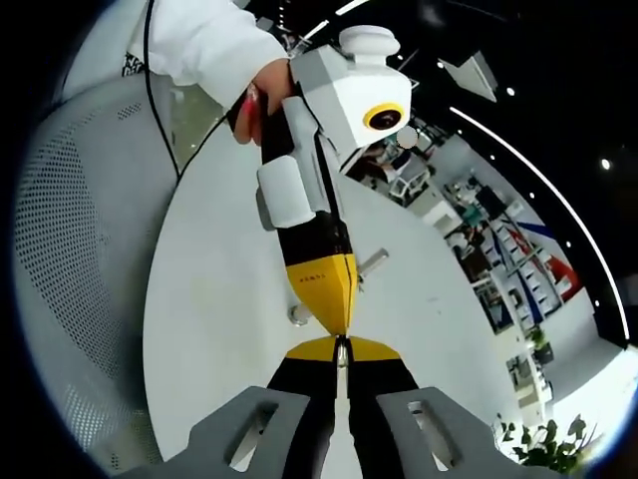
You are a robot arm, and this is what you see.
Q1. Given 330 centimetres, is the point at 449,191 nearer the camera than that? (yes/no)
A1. No.

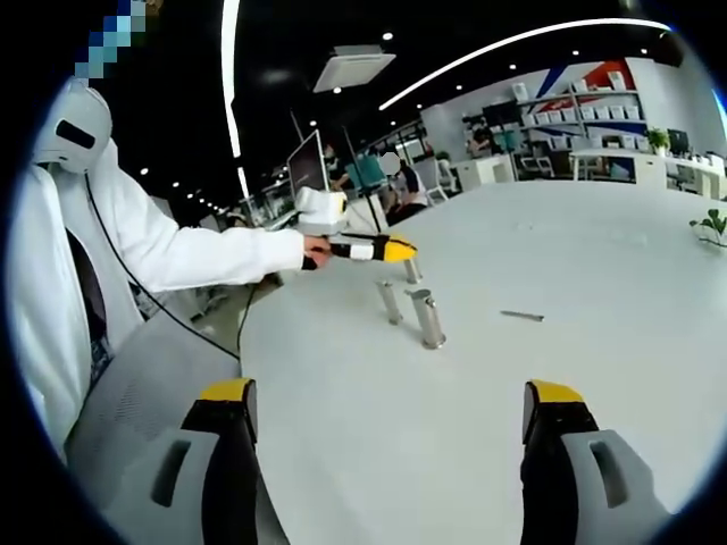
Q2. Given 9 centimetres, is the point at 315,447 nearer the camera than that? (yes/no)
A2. No.

